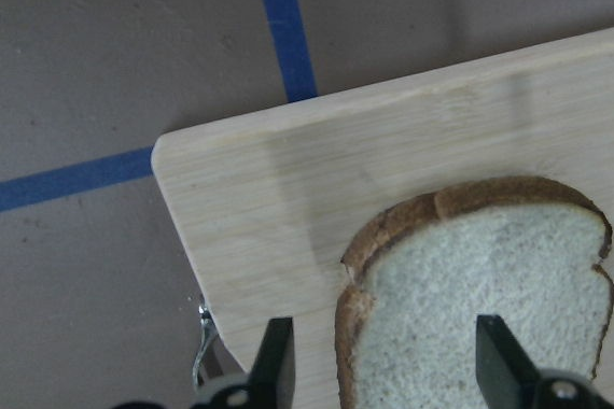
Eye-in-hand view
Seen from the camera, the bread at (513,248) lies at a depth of 16.9 centimetres.
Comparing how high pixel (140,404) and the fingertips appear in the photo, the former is lower.
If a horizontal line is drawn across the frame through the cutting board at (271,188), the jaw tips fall below it.
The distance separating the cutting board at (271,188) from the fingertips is 6.0 centimetres.
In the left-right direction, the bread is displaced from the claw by 4.4 centimetres right.
